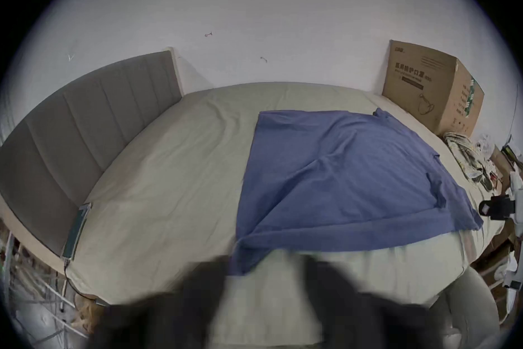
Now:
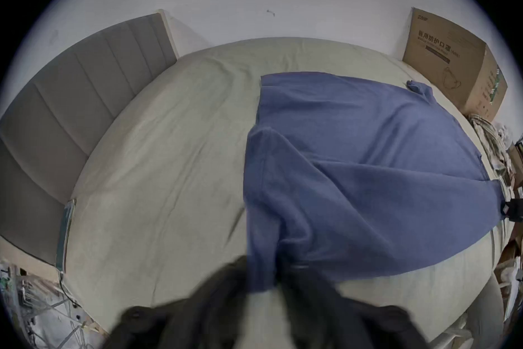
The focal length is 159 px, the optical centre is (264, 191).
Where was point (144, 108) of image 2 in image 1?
[154, 140]
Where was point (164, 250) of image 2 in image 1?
[169, 240]
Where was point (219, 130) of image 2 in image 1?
[212, 166]
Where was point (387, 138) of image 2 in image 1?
[333, 170]
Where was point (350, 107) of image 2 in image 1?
[307, 150]
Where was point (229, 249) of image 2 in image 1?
[212, 239]
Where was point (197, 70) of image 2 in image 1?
[199, 112]
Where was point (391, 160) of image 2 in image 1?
[332, 186]
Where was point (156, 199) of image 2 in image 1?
[166, 209]
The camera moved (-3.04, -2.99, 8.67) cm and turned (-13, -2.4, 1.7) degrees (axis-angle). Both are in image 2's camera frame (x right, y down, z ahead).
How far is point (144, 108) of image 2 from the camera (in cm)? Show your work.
Same point in image 1: (154, 140)
Lens distortion: too large to triangulate
Depth by eye ~ 30.2 cm
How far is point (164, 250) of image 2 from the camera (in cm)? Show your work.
Same point in image 1: (169, 240)
Lens distortion: too large to triangulate
Depth by eye ~ 13.1 cm
